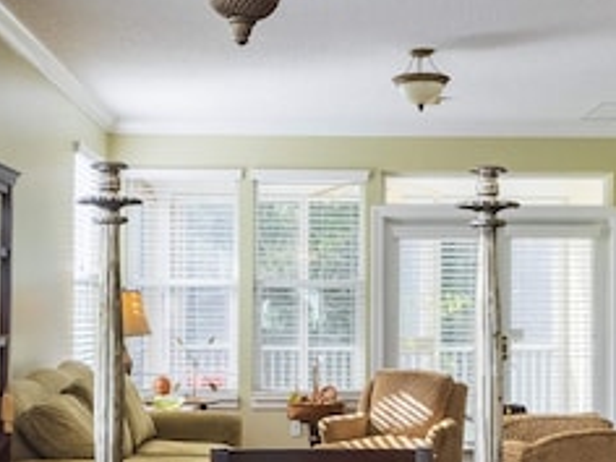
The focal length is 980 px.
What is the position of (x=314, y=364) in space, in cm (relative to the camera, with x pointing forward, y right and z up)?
(723, 5, -99)

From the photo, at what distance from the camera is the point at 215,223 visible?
7.28 metres

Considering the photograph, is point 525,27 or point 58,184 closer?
point 525,27

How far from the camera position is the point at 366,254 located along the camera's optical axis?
7.24 metres

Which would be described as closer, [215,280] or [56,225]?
[56,225]

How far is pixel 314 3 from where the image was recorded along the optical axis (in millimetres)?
4328

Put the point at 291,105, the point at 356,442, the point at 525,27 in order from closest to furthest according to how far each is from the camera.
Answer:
1. the point at 525,27
2. the point at 356,442
3. the point at 291,105

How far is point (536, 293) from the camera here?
7375 mm

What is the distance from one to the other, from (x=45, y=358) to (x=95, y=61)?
1.63m

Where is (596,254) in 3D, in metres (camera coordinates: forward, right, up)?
(7.36, 2.16, -0.18)

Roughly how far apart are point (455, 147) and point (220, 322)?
7.09 ft

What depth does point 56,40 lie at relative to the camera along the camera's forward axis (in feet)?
16.2

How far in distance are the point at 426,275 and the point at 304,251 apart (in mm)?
932

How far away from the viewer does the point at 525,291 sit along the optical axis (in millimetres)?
7380

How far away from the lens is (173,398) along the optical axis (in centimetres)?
678

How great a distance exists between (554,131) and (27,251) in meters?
4.07

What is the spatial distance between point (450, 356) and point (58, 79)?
11.4 ft

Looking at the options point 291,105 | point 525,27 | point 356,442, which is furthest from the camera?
point 291,105

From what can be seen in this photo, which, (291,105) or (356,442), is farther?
(291,105)

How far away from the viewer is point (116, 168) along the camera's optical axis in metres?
1.52

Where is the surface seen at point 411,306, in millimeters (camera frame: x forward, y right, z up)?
(7296, 767, -569)

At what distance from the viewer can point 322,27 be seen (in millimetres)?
4694

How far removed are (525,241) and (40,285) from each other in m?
3.76
